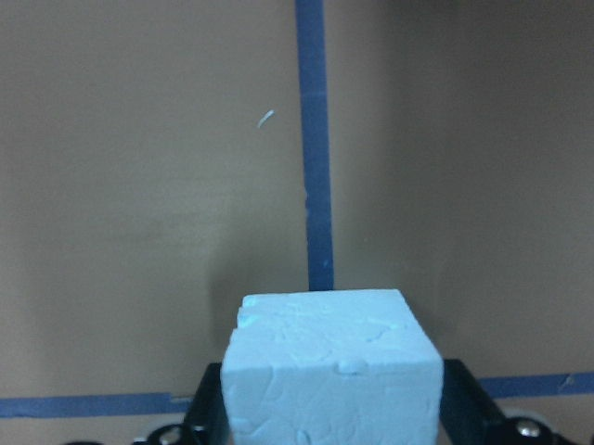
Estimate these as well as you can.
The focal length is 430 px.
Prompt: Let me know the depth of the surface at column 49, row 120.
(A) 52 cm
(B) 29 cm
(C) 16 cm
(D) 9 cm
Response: C

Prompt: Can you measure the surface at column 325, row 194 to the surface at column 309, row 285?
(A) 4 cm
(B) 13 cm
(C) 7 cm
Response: A

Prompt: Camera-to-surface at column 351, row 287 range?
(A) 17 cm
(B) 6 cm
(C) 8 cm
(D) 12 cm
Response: A

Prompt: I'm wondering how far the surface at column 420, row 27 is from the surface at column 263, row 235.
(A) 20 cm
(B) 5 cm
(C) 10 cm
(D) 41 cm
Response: C

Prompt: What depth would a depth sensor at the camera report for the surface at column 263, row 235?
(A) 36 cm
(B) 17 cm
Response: B

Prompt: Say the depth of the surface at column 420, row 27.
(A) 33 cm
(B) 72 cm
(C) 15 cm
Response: C

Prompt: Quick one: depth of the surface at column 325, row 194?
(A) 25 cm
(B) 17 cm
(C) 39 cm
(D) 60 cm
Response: B

